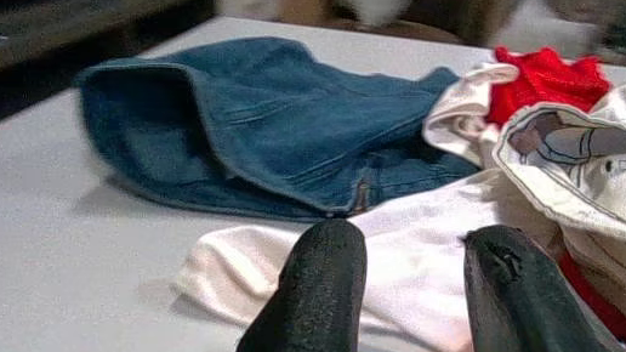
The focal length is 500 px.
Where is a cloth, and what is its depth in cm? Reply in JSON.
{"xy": [245, 128], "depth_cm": 41.4}
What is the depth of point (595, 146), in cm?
27.4
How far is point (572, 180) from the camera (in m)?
0.27
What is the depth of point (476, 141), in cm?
41.1
